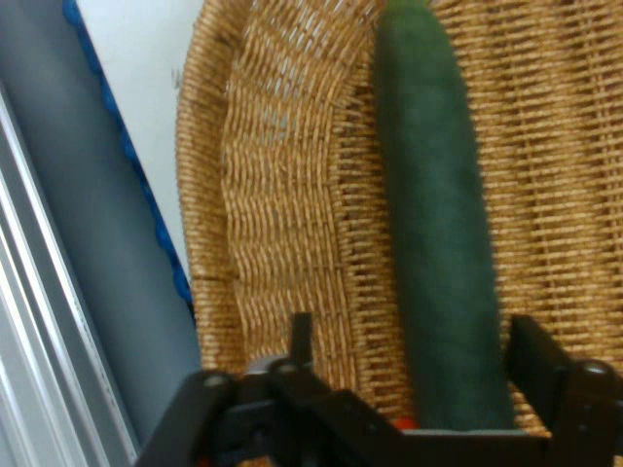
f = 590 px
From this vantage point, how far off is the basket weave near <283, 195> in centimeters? 27.2
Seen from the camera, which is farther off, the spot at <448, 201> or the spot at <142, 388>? spot at <142, 388>
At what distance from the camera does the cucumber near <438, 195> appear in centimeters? 23.2
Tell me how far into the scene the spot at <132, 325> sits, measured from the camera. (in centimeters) 53.6
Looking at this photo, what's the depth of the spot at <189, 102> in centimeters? 23.7
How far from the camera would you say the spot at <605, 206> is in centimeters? 24.9
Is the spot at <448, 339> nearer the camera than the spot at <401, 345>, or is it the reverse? spot at <448, 339>
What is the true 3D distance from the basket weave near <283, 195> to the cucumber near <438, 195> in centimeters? 7.5
